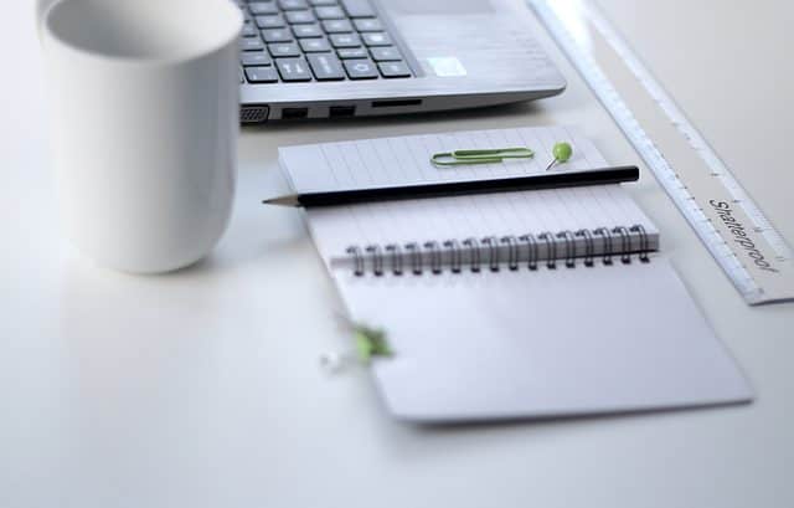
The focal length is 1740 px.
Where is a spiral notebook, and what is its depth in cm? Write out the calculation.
Pixel: (511, 285)
Edges: (281, 162), (749, 393)
Apparent size = √((749 − 281)² + (393 − 162)²) = 522 px
True size ≈ 22.1 cm
Distance = focal length × true size ÷ apparent size = 1740 × 22.1 ÷ 522 = 73.7 cm
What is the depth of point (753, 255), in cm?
78.8
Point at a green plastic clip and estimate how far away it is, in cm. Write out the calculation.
Pixel: (480, 157)
Edges: (431, 160), (534, 152)
Apparent size = √((534 − 431)² + (160 − 152)²) = 103 px
True size ≈ 4.8 cm
Distance = focal length × true size ÷ apparent size = 1740 × 4.8 ÷ 103 = 81.1 cm
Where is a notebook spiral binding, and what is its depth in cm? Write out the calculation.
Pixel: (498, 251)
Edges: (354, 261), (646, 244)
Apparent size = √((646 − 354)² + (261 − 244)²) = 292 px
True size ≈ 12.6 cm
Distance = focal length × true size ÷ apparent size = 1740 × 12.6 ÷ 292 = 75.1 cm
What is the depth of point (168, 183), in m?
0.69
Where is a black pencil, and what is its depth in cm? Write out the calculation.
Pixel: (460, 189)
Edges: (267, 204), (639, 174)
Apparent size = √((639 − 267)² + (204 − 174)²) = 373 px
True size ≈ 16.7 cm
Distance = focal length × true size ÷ apparent size = 1740 × 16.7 ÷ 373 = 77.9 cm
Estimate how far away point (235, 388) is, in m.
0.69
